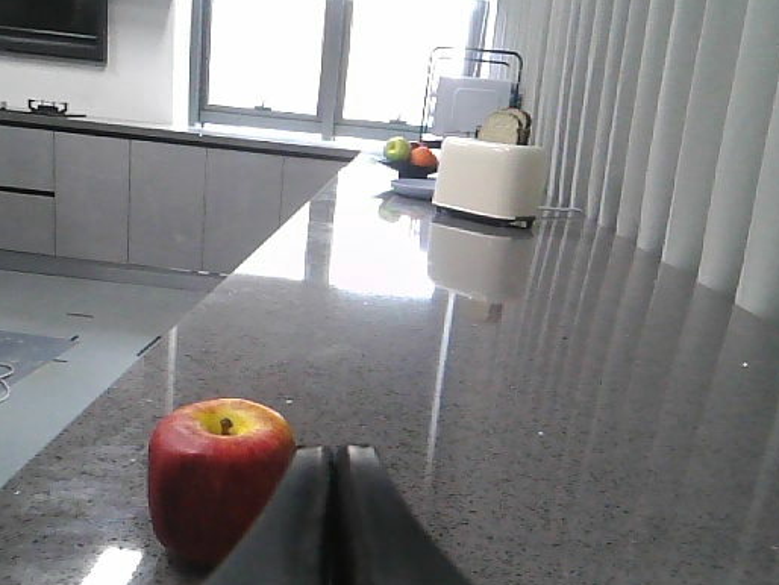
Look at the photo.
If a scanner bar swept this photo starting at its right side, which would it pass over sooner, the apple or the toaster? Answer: The toaster.
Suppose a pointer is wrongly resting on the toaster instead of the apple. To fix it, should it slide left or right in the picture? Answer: Left.
